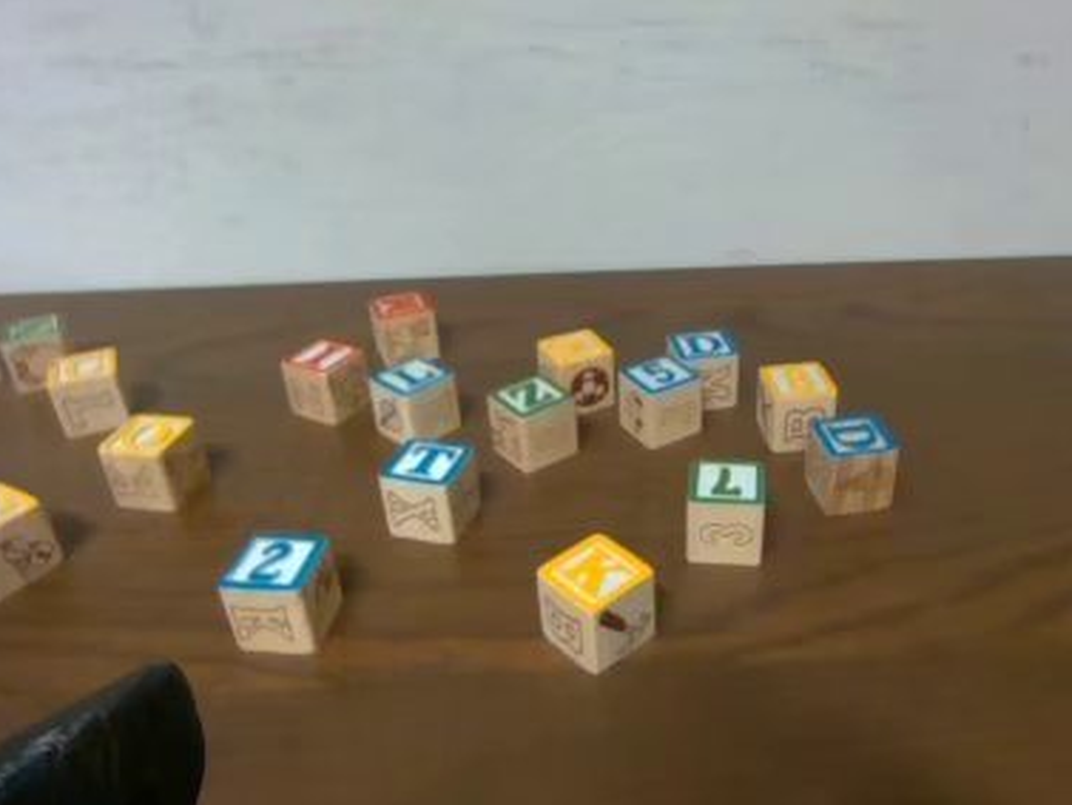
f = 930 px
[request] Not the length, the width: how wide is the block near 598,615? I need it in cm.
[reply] I'd estimate 4.5 cm.
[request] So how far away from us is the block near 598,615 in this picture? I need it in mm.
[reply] Approximately 304 mm.
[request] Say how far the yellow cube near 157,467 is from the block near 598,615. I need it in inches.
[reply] About 8.3 in apart.
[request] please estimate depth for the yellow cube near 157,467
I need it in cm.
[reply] Depth: 38.6 cm.
